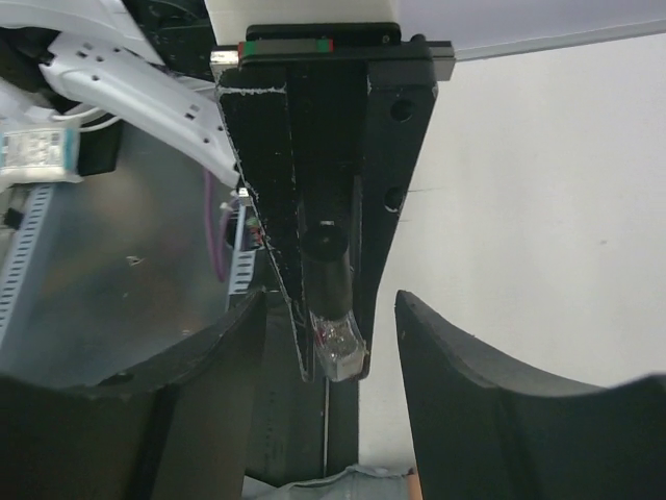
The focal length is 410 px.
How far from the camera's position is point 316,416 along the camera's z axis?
1.420 ft

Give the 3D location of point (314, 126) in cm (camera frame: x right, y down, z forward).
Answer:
(-0.7, -4.5, 14.3)

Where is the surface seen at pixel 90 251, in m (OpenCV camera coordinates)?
(-0.354, -0.005, 0.584)

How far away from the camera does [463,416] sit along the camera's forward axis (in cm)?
7.3

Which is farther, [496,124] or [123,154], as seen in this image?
[123,154]

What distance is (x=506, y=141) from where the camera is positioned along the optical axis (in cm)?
51.5

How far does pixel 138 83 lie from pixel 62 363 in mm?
377

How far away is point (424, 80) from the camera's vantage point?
0.387 ft

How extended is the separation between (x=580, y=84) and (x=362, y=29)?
1.727 ft

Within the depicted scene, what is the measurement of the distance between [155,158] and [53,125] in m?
0.147

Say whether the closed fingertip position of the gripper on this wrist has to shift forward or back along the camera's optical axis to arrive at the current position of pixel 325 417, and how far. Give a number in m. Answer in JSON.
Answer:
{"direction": "forward", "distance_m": 0.282}

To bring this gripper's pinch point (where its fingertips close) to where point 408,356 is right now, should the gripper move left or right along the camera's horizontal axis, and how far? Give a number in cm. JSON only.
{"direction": "right", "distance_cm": 2.5}

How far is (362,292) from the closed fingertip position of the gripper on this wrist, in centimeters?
1.6

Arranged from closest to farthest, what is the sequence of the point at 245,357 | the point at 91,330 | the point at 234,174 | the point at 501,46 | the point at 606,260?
the point at 245,357 < the point at 234,174 < the point at 606,260 < the point at 91,330 < the point at 501,46

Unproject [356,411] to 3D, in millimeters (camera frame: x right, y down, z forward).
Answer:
(24, 165, 428)

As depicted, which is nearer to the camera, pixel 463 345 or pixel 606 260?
pixel 463 345

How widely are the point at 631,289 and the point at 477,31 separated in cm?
41.9

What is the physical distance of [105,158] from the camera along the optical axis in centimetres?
63.0

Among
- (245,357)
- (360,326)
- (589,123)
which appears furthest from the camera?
(589,123)

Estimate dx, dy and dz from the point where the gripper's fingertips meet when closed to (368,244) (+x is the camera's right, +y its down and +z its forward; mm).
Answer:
(14, -22, 3)

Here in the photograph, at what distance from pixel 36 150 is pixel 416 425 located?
695mm

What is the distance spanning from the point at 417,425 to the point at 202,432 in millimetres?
62

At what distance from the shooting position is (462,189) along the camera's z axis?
1.646ft

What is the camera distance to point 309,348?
0.163 metres

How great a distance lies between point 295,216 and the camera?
14.6cm

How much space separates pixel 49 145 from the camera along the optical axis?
59.0 centimetres

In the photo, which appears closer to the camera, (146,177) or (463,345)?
(463,345)
